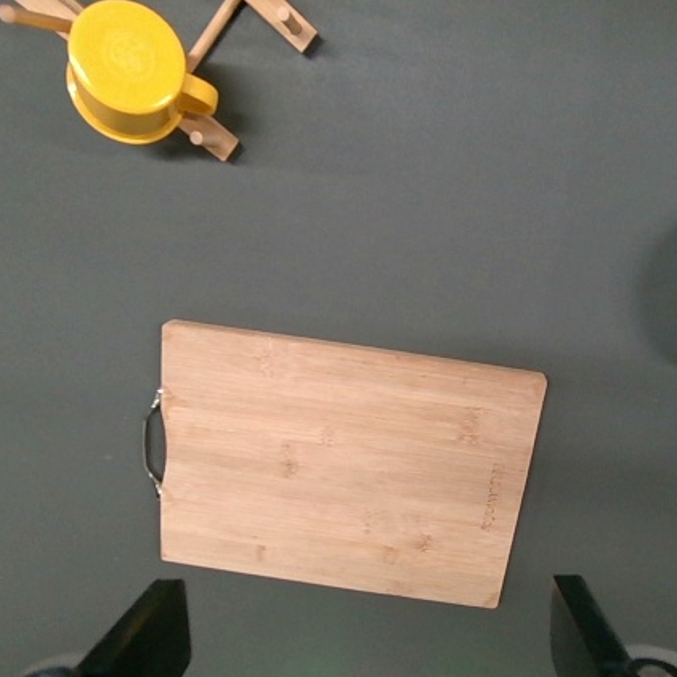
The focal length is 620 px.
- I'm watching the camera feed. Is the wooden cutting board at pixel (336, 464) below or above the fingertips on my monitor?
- above
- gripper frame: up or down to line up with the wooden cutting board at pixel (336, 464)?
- down
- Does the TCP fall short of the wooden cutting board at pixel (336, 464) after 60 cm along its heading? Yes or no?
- no
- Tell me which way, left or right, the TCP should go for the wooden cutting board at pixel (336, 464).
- left
